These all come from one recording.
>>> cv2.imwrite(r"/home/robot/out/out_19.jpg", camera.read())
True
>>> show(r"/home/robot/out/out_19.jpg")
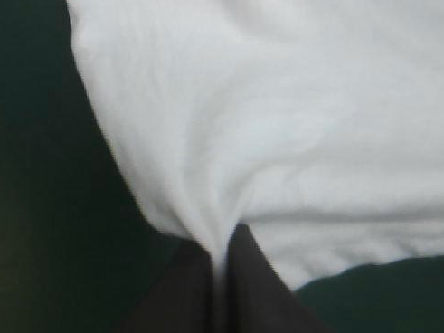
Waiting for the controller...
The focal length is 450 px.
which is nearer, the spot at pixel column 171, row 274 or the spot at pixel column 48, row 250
The spot at pixel column 171, row 274
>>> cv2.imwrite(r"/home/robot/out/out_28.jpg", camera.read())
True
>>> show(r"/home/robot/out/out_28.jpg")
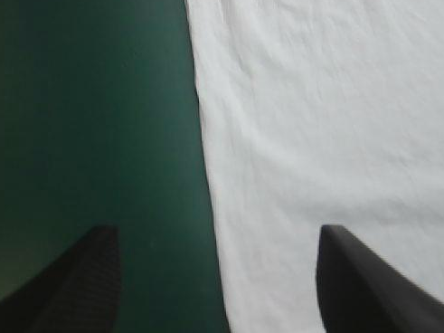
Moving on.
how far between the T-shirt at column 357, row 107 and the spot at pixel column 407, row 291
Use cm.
~28.3cm
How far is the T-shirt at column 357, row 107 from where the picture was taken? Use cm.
~35.1cm
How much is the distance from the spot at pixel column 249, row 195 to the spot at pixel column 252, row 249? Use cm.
~3.9cm
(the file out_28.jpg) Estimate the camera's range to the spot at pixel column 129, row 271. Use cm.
~32.2cm
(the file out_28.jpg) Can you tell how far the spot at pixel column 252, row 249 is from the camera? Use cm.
~32.8cm
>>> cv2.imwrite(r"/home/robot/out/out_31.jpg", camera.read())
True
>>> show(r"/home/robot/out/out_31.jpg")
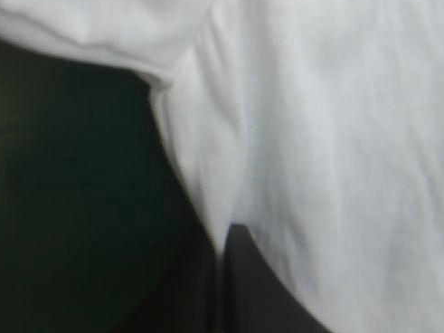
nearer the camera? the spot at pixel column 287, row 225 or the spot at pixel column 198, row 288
The spot at pixel column 198, row 288
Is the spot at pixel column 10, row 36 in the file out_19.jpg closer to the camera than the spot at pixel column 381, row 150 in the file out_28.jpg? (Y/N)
Y
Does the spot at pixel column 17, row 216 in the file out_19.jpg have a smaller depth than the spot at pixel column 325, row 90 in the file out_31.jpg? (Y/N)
N
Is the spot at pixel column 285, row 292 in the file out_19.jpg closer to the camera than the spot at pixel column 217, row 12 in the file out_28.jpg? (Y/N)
Y
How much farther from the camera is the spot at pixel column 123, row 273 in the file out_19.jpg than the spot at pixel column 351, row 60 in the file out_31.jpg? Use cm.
15.4cm
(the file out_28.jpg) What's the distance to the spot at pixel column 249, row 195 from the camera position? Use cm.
~33.5cm
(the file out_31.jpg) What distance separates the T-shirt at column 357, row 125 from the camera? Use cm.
~10.8cm
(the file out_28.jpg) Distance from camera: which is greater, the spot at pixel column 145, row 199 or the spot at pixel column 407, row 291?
The spot at pixel column 145, row 199
